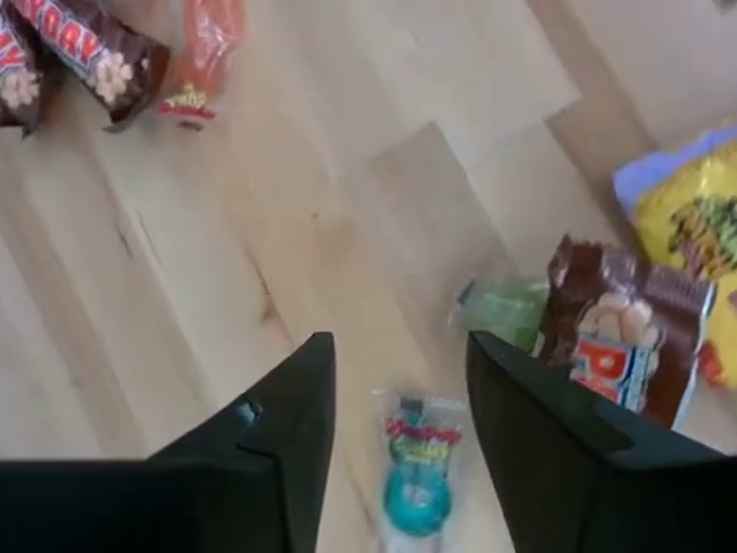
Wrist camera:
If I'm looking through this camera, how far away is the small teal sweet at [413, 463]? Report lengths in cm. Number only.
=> 17.8
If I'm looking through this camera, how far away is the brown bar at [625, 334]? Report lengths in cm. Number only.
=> 12.6
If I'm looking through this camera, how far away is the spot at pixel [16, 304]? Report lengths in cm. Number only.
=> 24.2
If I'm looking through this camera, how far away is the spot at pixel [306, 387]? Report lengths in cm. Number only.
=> 7.8
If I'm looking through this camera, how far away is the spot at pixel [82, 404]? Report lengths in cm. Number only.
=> 23.4
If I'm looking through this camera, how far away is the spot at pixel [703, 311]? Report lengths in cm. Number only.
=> 12.6
